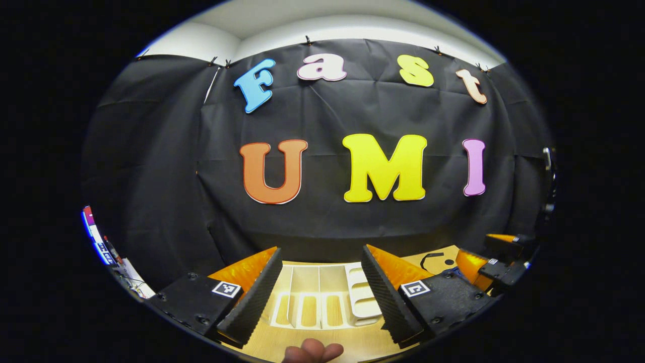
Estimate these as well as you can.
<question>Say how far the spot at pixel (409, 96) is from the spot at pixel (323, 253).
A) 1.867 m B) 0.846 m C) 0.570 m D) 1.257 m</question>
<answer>B) 0.846 m</answer>
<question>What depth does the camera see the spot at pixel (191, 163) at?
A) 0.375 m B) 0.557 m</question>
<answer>B) 0.557 m</answer>
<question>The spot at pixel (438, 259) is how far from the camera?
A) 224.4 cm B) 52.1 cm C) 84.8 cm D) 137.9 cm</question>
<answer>B) 52.1 cm</answer>
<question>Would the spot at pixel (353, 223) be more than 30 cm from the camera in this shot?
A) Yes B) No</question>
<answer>A) Yes</answer>
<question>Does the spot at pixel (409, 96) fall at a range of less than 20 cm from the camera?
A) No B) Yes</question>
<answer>A) No</answer>
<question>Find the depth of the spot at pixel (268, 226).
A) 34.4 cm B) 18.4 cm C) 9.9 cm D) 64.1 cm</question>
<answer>D) 64.1 cm</answer>
